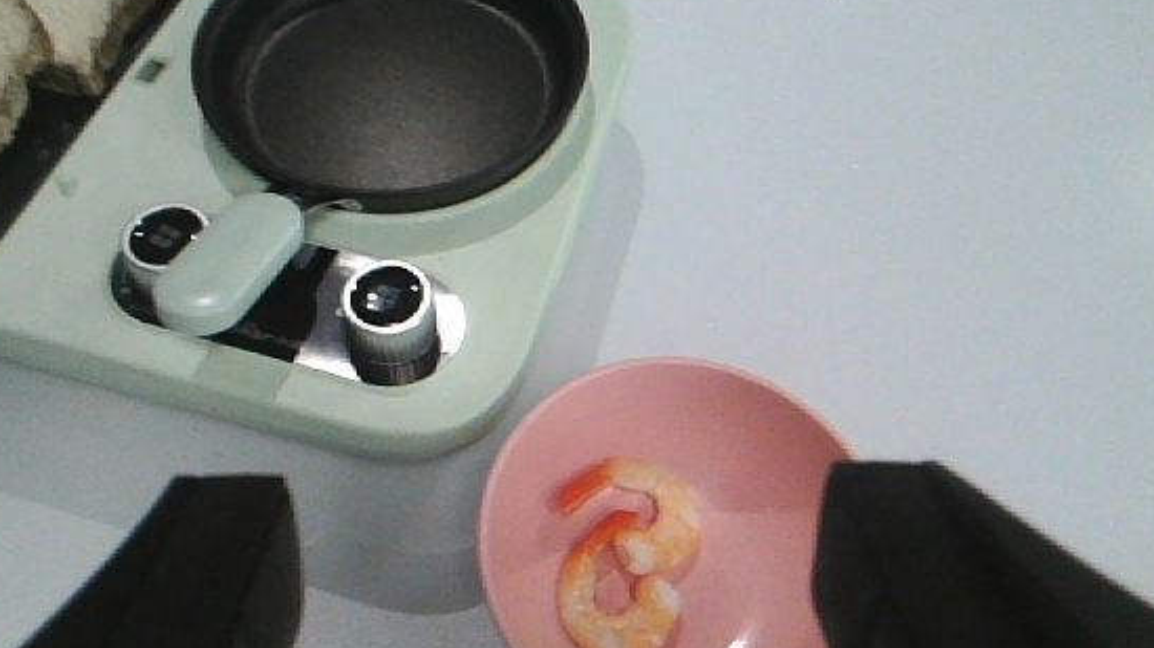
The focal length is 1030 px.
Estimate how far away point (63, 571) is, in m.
0.380
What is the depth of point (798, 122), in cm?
52.2
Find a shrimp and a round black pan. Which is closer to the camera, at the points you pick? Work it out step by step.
Shrimp: at (626, 638), depth: about 35.0 cm
Round black pan: at (387, 66), depth: about 45.9 cm
Compare the depths: 35.0 < 45.9
Answer: shrimp
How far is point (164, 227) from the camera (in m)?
0.373
